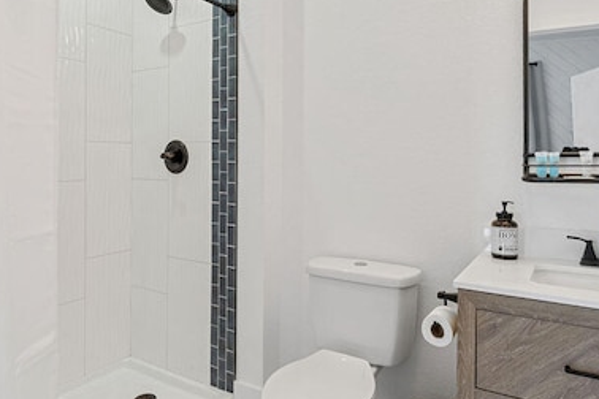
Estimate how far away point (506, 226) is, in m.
1.559
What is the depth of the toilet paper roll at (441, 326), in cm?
141.2
